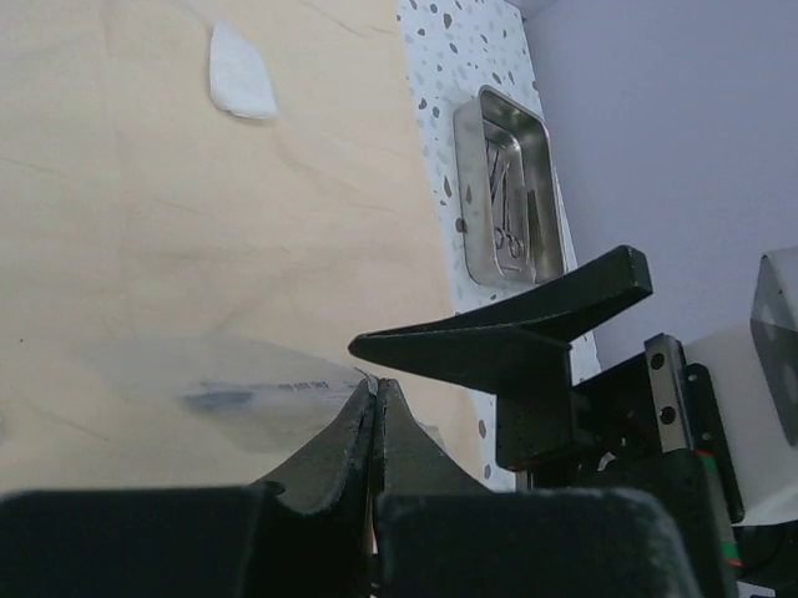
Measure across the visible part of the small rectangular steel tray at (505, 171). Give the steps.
Real span ≈ 23.4 cm
Opposite edges: (496, 91), (517, 283)
Span in the image = √((517 - 496)² + (283 - 91)²) = 193 px
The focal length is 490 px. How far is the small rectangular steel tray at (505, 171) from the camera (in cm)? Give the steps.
Depth = focal length · real span / span in the image = 490 · 23.4 / 193 = 59.4 cm
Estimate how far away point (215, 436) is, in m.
0.32
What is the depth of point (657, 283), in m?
0.72
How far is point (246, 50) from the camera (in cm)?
37.7
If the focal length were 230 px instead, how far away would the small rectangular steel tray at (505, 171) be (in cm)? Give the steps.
Depth = focal length · real span / span in the image = 230 · 23.4 / 193 = 27.9 cm
